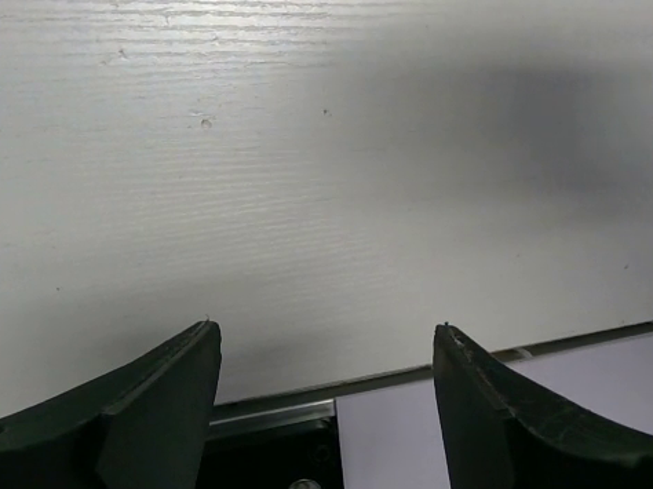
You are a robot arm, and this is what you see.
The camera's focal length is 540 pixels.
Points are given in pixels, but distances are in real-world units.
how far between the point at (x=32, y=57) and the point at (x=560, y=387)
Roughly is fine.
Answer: roughly 12 inches
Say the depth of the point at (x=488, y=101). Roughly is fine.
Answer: It's about 10 inches away.
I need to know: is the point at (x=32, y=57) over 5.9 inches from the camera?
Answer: yes
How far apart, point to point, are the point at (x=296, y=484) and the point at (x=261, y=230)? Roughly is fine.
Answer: Approximately 5 inches.
